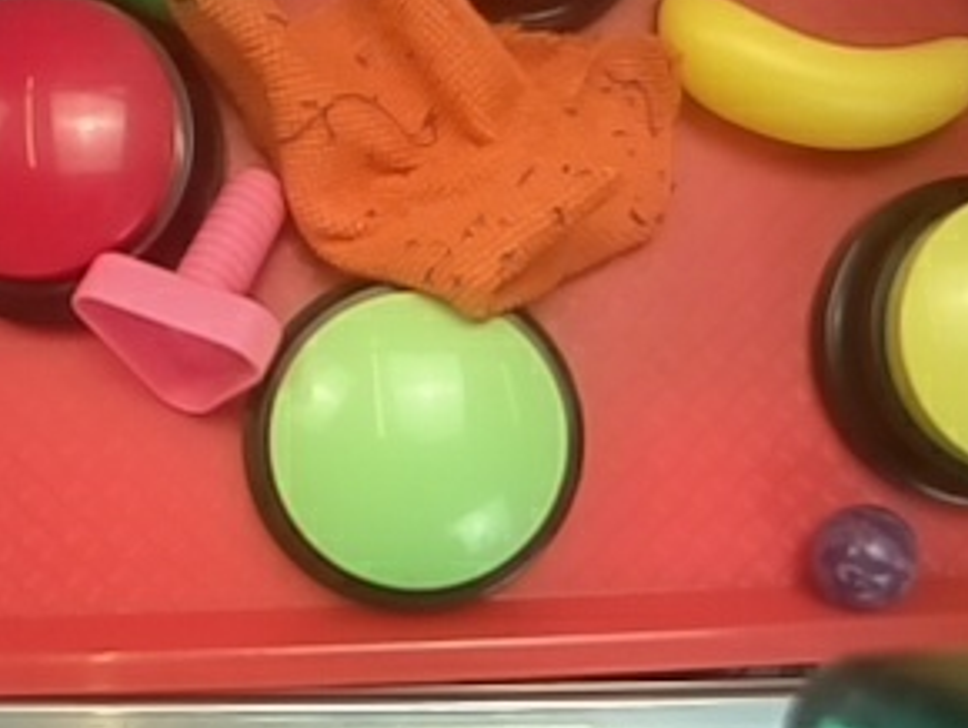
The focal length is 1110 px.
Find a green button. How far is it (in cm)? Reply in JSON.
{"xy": [415, 435], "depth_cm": 25.6}
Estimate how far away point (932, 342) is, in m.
0.26
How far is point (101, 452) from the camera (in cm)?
29.2
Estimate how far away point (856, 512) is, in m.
0.28
